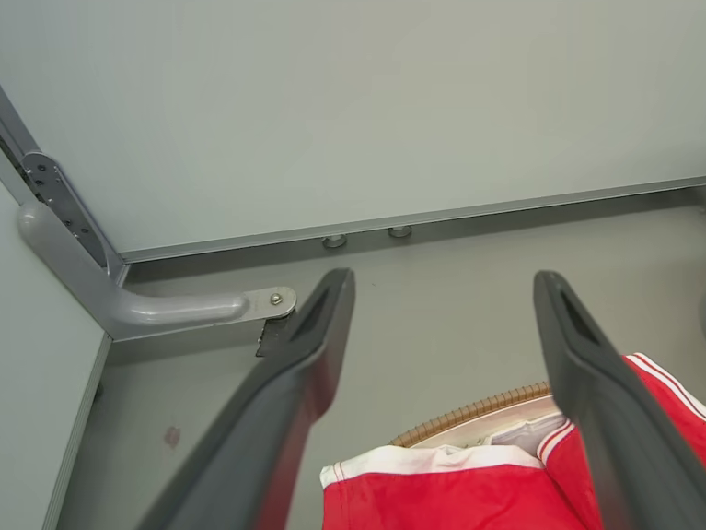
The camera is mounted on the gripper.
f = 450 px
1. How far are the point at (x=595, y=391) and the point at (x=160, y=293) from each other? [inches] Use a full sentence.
The straight-line distance between the point at (x=595, y=391) and the point at (x=160, y=293) is 27.6 inches.
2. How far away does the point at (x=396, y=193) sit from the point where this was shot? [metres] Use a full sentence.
From the viewpoint of this photo, the point at (x=396, y=193) is 0.615 metres away.
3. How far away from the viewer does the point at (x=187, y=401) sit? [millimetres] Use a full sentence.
The point at (x=187, y=401) lies at roughly 576 millimetres from the camera.
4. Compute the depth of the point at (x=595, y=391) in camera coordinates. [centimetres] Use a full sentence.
The point at (x=595, y=391) appears at a camera distance of 7.1 centimetres.
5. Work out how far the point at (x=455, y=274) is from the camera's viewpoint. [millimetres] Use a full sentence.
The point at (x=455, y=274) is at a depth of 658 millimetres.
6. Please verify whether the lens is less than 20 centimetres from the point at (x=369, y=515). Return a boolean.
False
